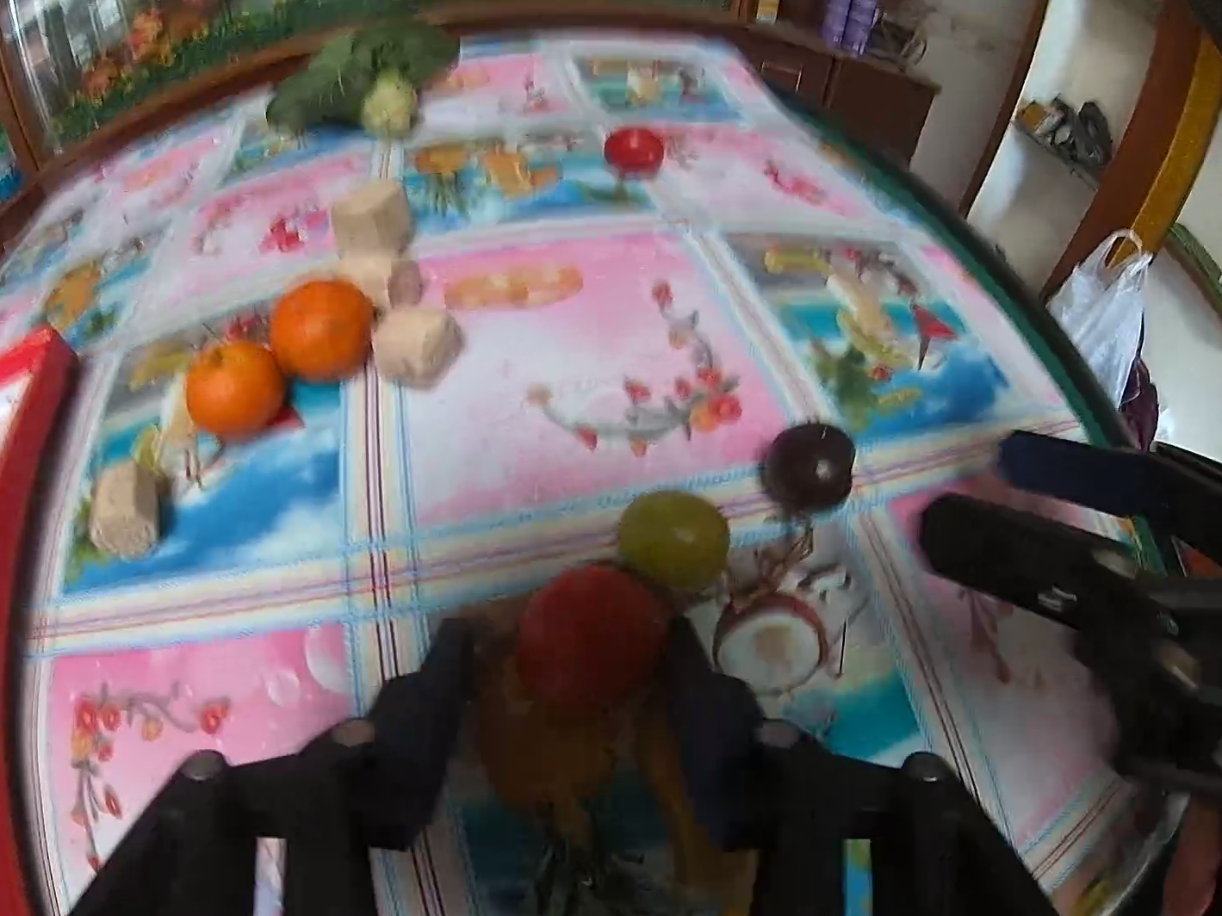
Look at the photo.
| estimated depth of the small tomato (cm) | 23 |
| estimated depth of the table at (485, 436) (cm) | 16 |
| estimated depth of the red fruit at (592, 634) (cm) | 10 |
| estimated depth of the dark plum (cm) | 13 |
| estimated depth of the leafy vegetable (cm) | 24 |
| estimated depth of the green fruit at (674, 537) (cm) | 12 |
